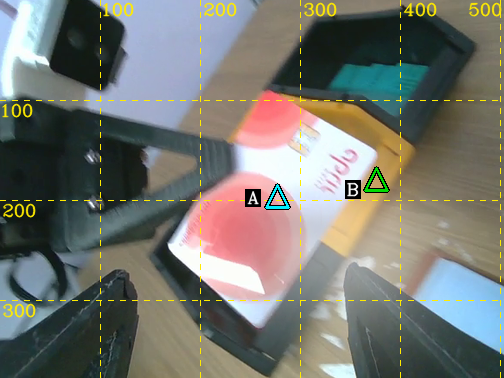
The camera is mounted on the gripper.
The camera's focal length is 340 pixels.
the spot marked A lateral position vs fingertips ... Right by 15 millimetres
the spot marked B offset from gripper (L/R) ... Right by 123 millimetres
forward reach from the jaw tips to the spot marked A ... 49 millimetres
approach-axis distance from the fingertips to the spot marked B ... 197 millimetres
